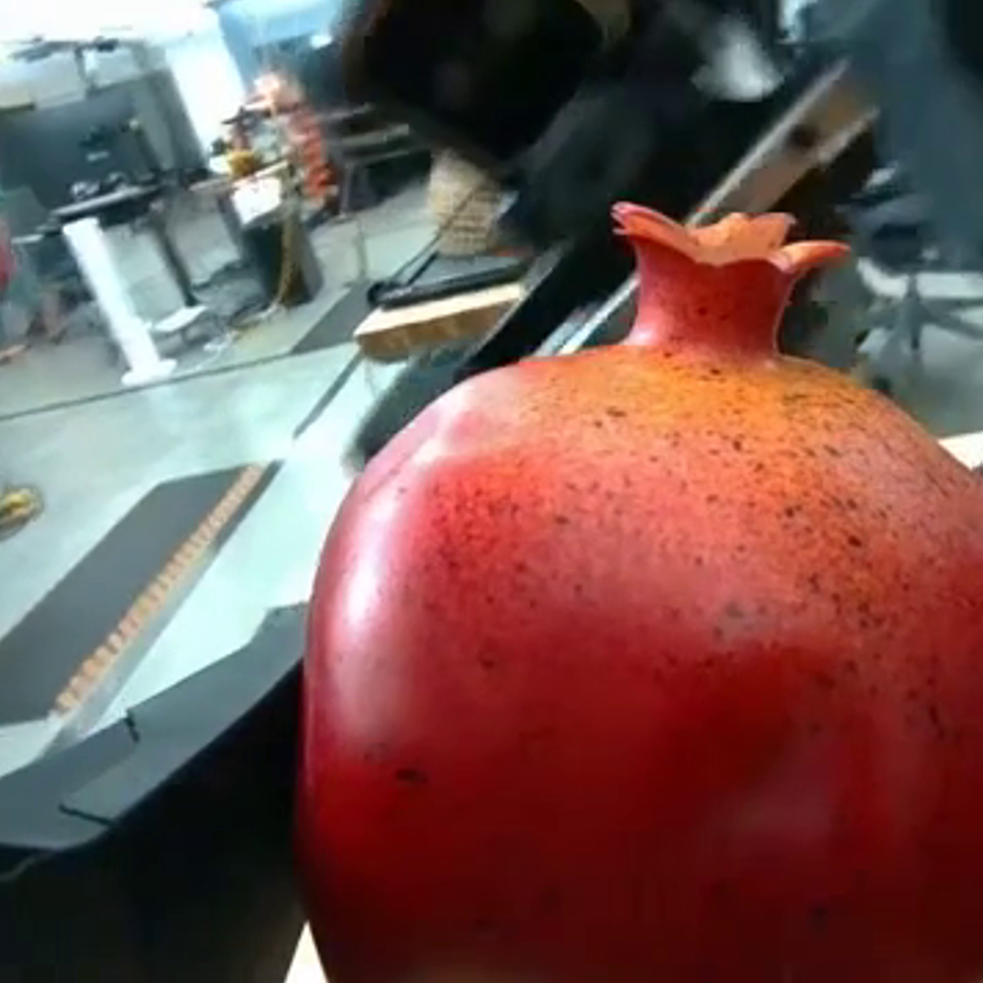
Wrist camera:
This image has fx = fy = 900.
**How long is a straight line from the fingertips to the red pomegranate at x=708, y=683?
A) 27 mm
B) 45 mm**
B) 45 mm

